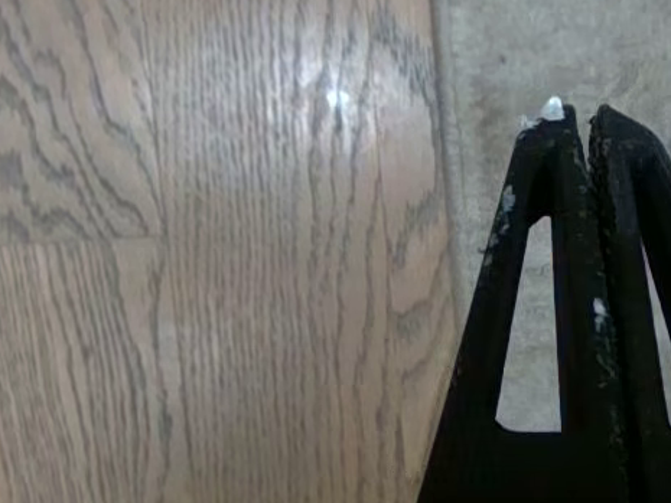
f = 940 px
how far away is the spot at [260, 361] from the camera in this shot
56.3 cm
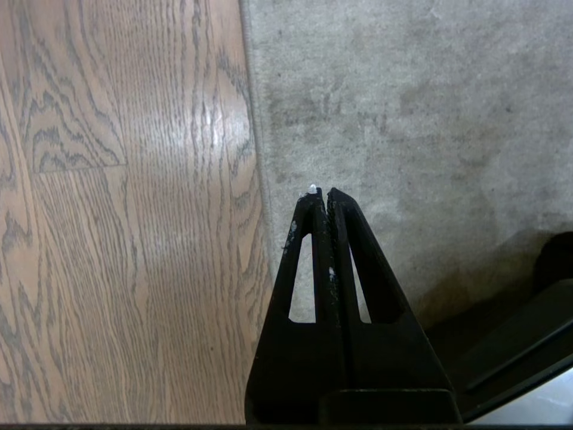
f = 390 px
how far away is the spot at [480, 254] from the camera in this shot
49.4 cm
